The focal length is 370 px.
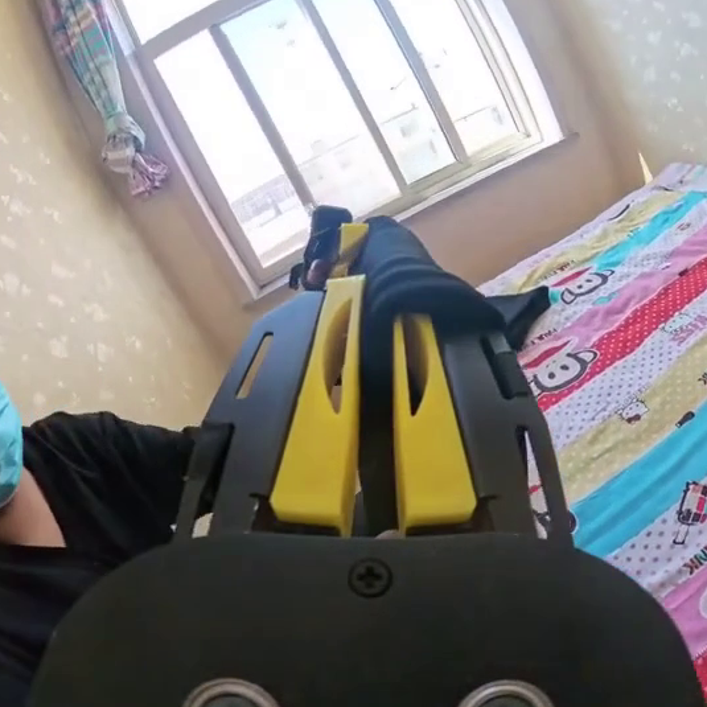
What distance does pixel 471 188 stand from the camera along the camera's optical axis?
1.549 m

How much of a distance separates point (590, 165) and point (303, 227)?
5.059ft

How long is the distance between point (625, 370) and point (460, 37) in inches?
72.97

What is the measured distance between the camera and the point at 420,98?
1.544 meters

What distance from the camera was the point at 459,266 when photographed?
1679mm

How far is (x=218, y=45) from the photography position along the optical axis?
1.321 meters

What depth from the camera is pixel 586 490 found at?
20.82 inches

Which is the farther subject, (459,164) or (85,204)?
(459,164)

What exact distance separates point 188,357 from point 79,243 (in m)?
0.649

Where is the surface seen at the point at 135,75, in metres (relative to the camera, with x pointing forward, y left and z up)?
(1.211, 1.033, 1.218)

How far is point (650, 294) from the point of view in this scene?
77.2 cm

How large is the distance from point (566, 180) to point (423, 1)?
3.998 ft

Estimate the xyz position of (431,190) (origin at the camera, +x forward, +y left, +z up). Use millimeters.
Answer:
(1625, -374, 769)

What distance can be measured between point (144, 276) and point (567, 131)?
7.018 feet

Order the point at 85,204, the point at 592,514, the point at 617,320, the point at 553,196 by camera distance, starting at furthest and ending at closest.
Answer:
the point at 553,196 > the point at 85,204 > the point at 617,320 > the point at 592,514

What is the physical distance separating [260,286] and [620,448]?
1610 mm

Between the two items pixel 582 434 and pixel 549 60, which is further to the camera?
pixel 549 60

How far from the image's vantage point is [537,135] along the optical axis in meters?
1.587

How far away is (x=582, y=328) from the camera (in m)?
0.850

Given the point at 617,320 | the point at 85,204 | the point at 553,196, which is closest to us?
the point at 617,320

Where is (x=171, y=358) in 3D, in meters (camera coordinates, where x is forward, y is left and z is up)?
(1.376, 0.721, -0.037)

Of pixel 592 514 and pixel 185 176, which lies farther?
pixel 185 176

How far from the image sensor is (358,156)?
163.5cm
